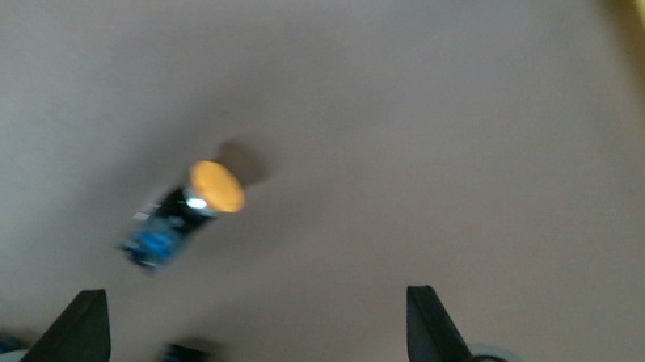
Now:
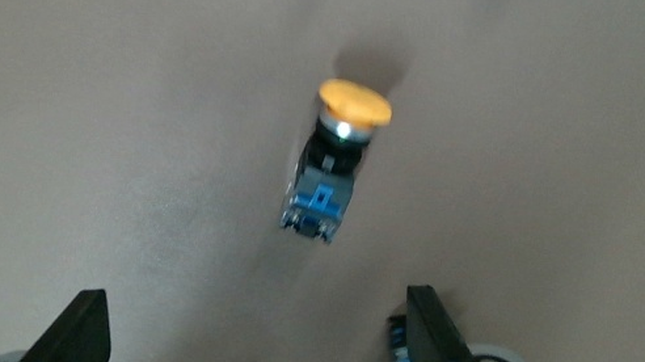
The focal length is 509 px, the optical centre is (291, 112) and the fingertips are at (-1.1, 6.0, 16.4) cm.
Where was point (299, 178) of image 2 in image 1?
[148, 219]
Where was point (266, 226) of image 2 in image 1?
[107, 235]
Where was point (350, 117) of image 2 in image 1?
[207, 198]
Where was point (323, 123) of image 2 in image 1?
[182, 193]
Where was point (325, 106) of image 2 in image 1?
[190, 182]
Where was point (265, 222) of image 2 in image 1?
[110, 234]
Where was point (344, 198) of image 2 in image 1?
[176, 251]
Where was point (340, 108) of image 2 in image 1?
[202, 188]
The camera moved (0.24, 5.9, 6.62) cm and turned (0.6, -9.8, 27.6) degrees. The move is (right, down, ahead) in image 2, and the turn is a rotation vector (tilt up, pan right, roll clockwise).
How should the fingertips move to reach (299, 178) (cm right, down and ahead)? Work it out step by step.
Same point in image 1: (148, 219)
Lens distortion: small
Corrected for the turn = (148, 219) rotated by (-0.6, 9.8, -27.6) degrees = (300, 255)
Shift in y = 255 - 178 = 77 px
Pixels from centre = 255 - 112 = 143 px
Depth = (focal length × move down - pixels from centre × move ahead) / shift = (509 × 5.9 - 143 × 6.62) / 77 = (3003.1 - 946.66) / 77 = 2056.44 / 77 = 26.7 cm
Right of the camera = (x - centre x) × depth / focal length = (299 - 291) × 26.7 / 509 = 0.4 cm
Down from the camera = (y - centre y) × depth / focal length = (178 - 112) × 26.7 / 509 = 3.5 cm
Offset = (right, down, depth) - fingertips = (0.4, 3.5, 26.7) - (-1.1, 6.0, 16.4) = (1.5, -2.5, 10.3) cm
Between the fingers? no
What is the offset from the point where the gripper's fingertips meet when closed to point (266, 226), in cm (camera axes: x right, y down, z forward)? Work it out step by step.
Same point in image 1: (107, 235)
Lens distortion: small
Corrected for the turn = (107, 235) rotated by (-0.6, 9.8, -27.6) degrees = (272, 285)
Shift in y = 285 - 226 = 59 px
Pixels from centre = 285 - 112 = 173 px
Depth = (focal length × move down - pixels from centre × move ahead) / shift = (509 × 5.9 - 173 × 6.62) / 59 = (3003.1 - 1145.26) / 59 = 1857.84 / 59 = 31.5 cm
Right of the camera = (x - centre x) × depth / focal length = (266 - 291) × 31.5 / 509 = -1.5 cm
Down from the camera = (y - centre y) × depth / focal length = (226 - 112) × 31.5 / 509 = 7.1 cm
Offset = (right, down, depth) - fingertips = (-1.5, 7.1, 31.5) - (-1.1, 6.0, 16.4) = (-0.4, 1.1, 15.1) cm
Between the fingers? no
